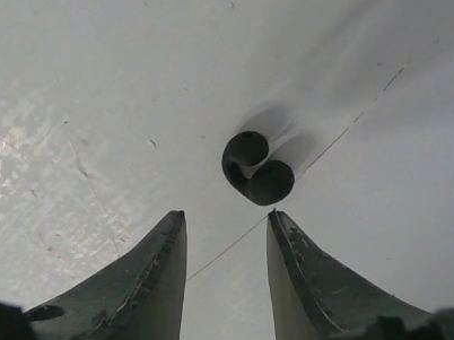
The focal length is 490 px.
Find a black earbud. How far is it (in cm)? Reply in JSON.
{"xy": [264, 186], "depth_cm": 16.5}
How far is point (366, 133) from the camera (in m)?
0.160
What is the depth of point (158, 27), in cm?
15.1
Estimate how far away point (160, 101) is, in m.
0.166
